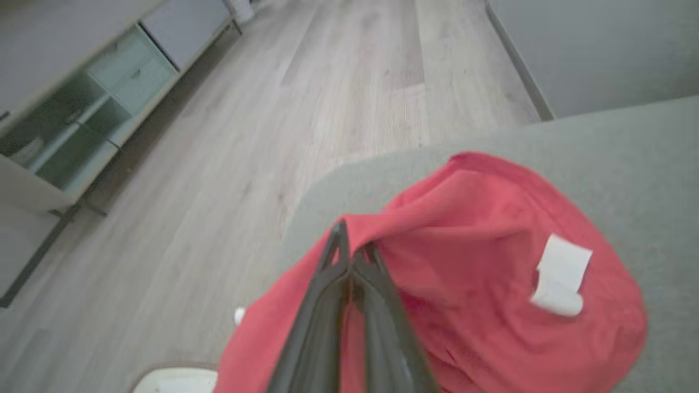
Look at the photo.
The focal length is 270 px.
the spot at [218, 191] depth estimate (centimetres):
104.5
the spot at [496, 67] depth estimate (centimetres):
90.4
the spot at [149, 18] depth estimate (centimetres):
148.5
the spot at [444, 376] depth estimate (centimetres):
15.9
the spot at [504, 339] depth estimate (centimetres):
15.4
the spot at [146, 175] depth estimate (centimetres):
135.1
